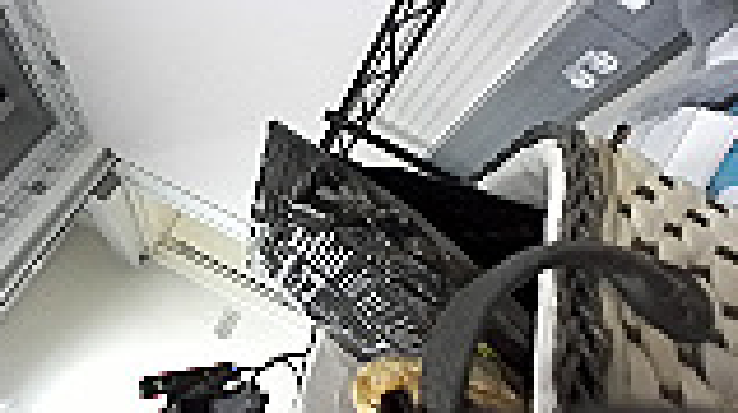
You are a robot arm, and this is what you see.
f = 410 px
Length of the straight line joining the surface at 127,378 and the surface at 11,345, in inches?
About 24.3 inches, straight-line.
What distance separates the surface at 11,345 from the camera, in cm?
Looks like 208.2 centimeters.
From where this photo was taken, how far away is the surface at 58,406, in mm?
Somewhere near 2050 millimeters.
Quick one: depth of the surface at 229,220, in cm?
156.0 centimeters, roughly.
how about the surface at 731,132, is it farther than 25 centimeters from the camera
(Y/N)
Y.
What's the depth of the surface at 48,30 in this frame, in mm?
The depth is 1010 millimeters.
